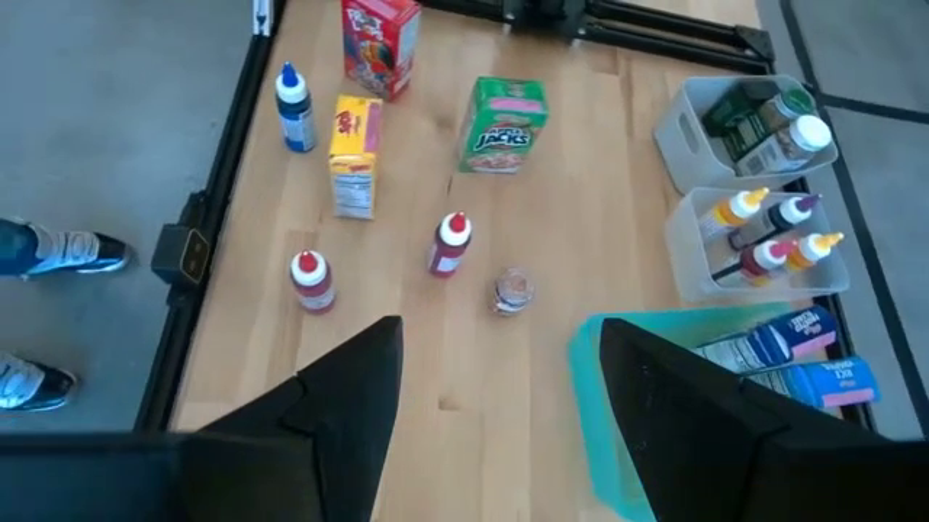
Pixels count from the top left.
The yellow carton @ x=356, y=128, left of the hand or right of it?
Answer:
I'm going with left.
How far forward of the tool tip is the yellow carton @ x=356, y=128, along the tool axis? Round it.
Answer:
Roughly 34 centimeters.
